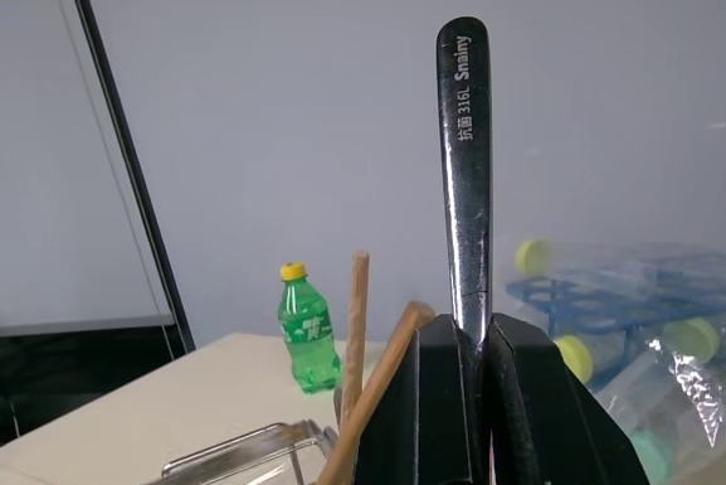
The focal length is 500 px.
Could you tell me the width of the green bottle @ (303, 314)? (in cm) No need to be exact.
The span of the green bottle @ (303, 314) from edge to edge is 6 cm.

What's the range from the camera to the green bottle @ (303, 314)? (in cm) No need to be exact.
From the lens, the green bottle @ (303, 314) is about 60 cm away.

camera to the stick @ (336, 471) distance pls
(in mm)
The depth of the stick @ (336, 471) is 182 mm.

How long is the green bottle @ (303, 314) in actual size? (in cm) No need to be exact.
Along its longest axis, the green bottle @ (303, 314) measures 16 cm.

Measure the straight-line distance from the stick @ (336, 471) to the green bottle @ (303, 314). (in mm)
distance from the stick @ (336, 471) to the green bottle @ (303, 314) is roughly 429 mm

